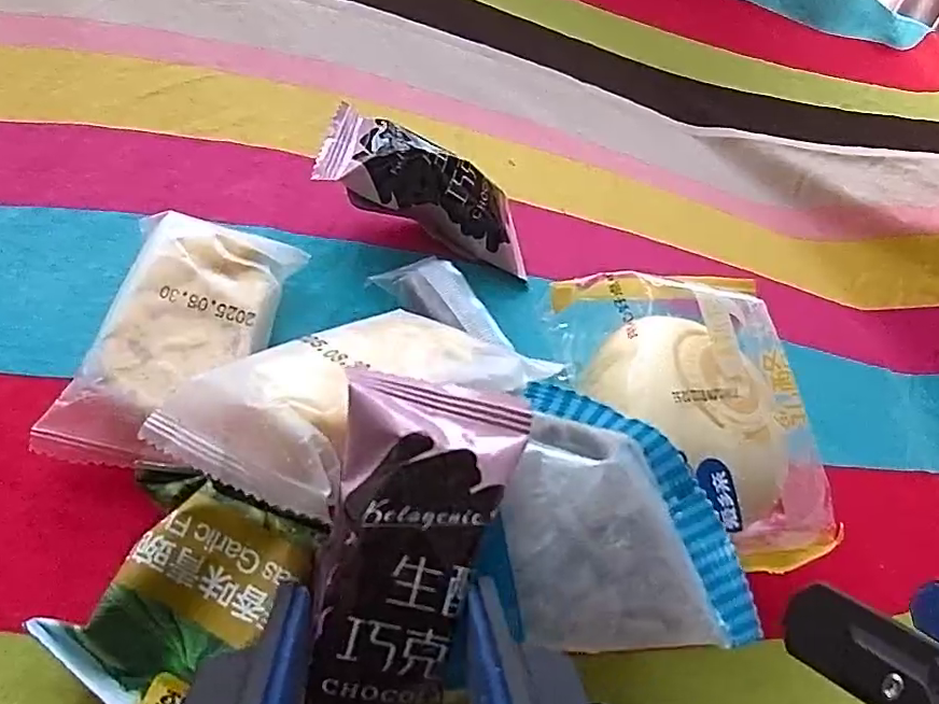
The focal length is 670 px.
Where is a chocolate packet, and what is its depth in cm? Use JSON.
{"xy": [431, 455], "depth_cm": 11.7}
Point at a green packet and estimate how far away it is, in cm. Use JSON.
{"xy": [197, 582], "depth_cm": 12.6}
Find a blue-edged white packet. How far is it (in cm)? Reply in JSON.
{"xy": [621, 553], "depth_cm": 12.8}
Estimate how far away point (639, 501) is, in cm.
13.2
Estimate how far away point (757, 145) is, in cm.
34.6
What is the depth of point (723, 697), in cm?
16.8
